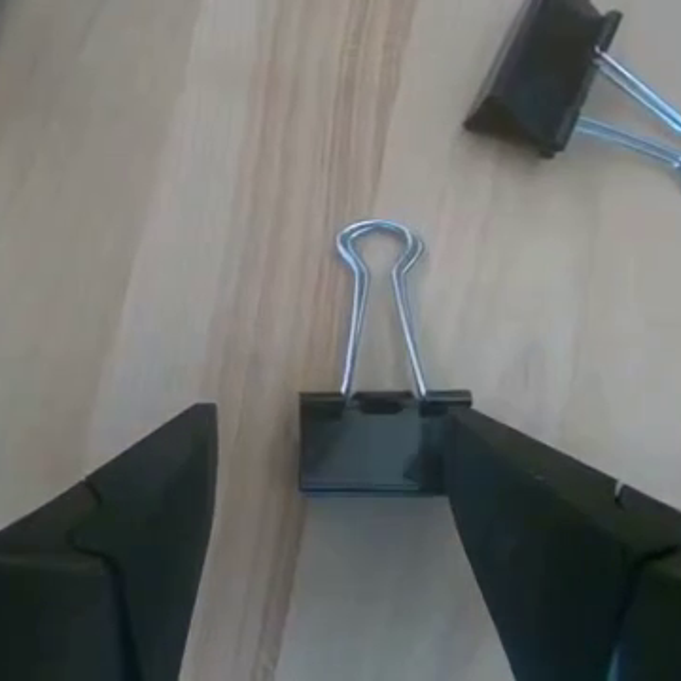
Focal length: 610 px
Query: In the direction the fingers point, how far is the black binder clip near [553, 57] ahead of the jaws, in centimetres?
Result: approximately 3.9 centimetres
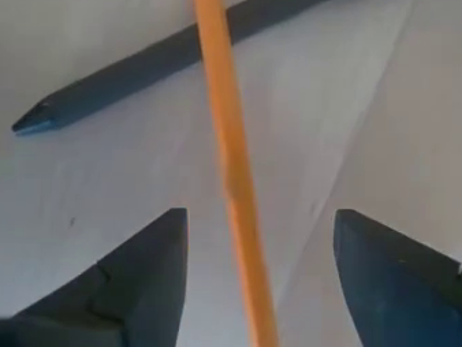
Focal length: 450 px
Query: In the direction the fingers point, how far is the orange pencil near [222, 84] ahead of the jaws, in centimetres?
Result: approximately 3.5 centimetres
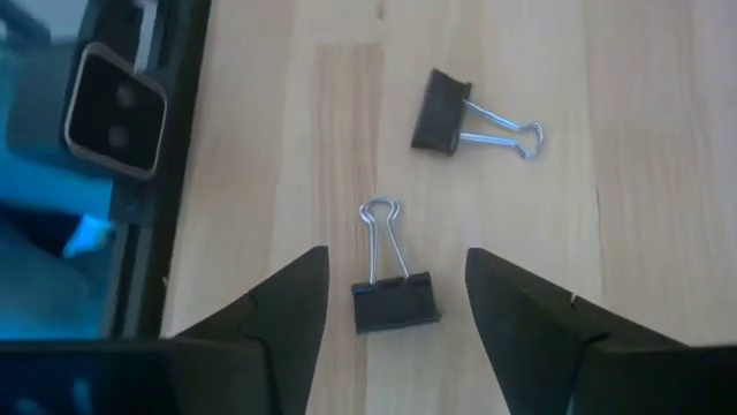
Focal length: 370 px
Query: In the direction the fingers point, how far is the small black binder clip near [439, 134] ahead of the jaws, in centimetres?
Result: approximately 6.6 centimetres
